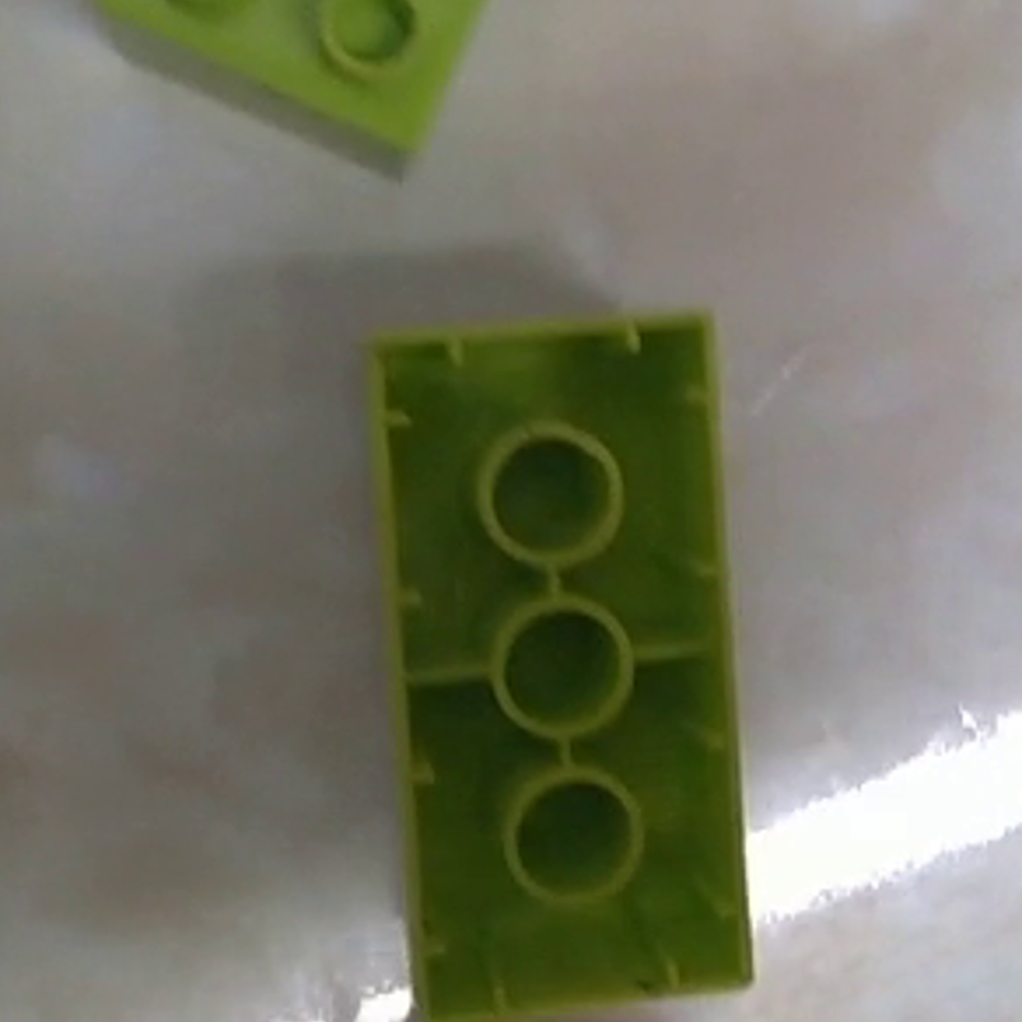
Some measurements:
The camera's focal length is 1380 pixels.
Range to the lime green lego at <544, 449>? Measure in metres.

0.129 m

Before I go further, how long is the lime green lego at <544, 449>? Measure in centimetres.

6.3 cm

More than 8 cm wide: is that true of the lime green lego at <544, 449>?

no

